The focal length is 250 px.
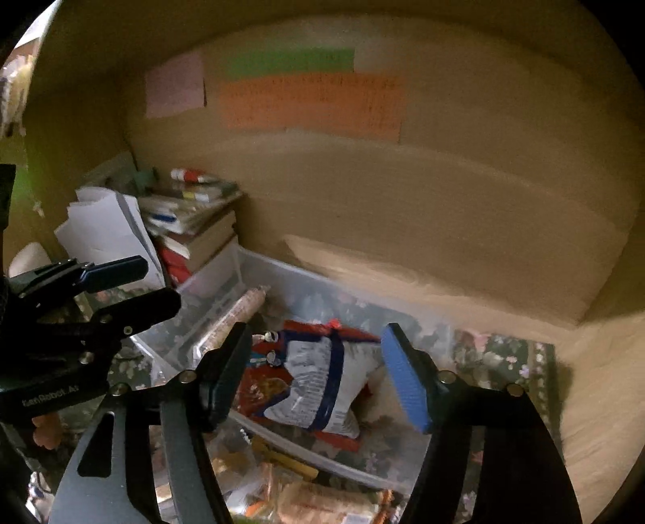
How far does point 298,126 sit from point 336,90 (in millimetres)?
56

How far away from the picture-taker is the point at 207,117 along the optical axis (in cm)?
25.4

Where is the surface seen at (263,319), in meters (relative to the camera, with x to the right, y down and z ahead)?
(-0.063, 0.062, 0.292)

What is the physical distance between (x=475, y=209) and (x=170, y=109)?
40.8 cm

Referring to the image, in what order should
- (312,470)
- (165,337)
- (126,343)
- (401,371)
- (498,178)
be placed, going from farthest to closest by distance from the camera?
(126,343), (165,337), (498,178), (312,470), (401,371)

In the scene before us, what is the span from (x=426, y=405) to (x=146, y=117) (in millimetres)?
480

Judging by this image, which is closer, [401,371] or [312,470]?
[401,371]

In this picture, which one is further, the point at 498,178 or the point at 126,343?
the point at 126,343

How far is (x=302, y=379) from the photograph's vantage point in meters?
0.172

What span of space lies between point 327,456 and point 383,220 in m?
0.237

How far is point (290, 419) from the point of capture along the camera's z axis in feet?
0.529

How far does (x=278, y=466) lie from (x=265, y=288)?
198 mm

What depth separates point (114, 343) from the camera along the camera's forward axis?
3.34 inches

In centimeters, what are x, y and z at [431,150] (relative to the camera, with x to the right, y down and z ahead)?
(10.4, -10.5, 18.9)

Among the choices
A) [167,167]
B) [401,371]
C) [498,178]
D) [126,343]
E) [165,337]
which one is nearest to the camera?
[401,371]

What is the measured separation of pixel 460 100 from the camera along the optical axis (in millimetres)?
149

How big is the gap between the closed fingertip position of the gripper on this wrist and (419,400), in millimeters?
69

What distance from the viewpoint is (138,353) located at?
0.232 m

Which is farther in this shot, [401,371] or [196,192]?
[196,192]

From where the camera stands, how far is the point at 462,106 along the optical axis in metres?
0.151

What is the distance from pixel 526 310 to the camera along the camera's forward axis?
0.751 feet

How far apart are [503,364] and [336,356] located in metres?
0.227

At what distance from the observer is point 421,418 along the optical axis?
0.064 meters

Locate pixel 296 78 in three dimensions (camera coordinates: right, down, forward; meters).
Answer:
(-0.019, -0.184, 0.192)

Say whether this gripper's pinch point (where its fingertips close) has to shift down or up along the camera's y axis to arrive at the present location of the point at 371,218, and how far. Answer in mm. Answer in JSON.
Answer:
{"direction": "up", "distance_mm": 89}

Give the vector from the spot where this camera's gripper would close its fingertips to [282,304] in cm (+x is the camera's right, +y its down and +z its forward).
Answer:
(-4.2, 0.8, 17.5)

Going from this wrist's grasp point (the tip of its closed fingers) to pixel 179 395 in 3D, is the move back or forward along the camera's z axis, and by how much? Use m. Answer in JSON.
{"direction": "back", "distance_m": 0.064}
